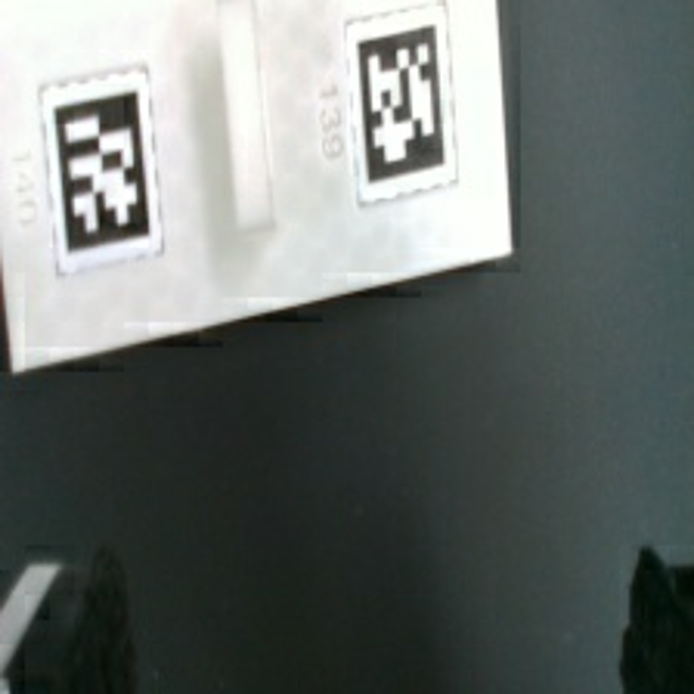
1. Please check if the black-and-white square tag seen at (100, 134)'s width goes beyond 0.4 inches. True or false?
True
